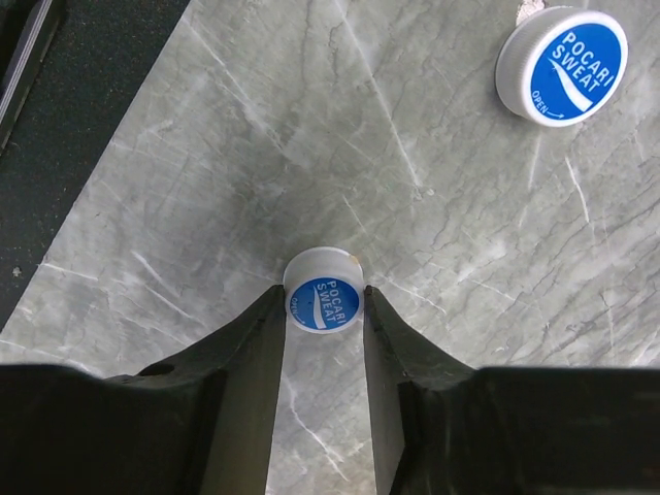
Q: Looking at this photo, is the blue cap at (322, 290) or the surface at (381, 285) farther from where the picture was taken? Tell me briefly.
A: The surface at (381, 285), I'd say.
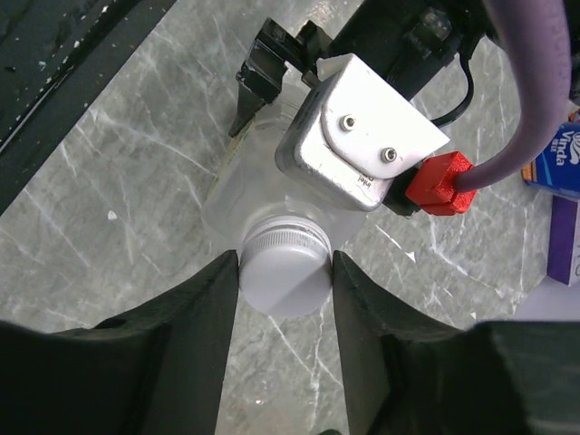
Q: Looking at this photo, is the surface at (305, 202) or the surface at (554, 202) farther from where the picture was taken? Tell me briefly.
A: The surface at (554, 202), I'd say.
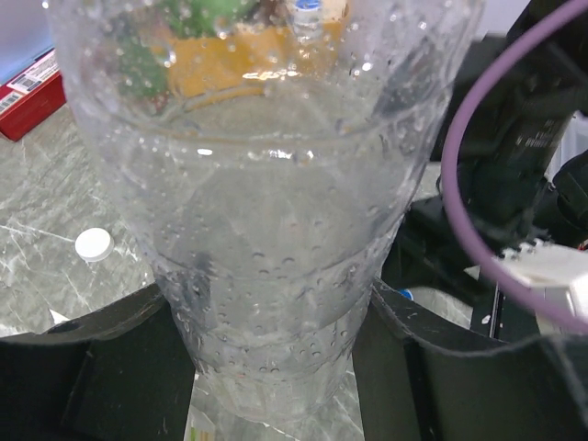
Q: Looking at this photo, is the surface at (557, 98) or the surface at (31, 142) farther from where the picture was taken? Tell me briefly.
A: The surface at (31, 142), I'd say.
